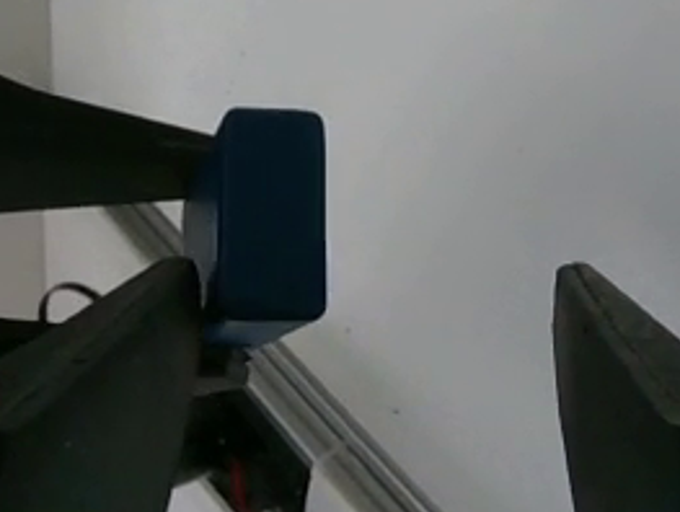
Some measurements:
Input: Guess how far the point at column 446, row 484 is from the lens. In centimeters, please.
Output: 46.2 cm
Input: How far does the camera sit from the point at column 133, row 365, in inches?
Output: 4.6 in
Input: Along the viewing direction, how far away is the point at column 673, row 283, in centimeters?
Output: 32.3 cm
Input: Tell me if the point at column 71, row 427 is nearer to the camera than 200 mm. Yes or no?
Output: yes
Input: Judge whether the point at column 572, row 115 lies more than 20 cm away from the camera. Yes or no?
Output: yes
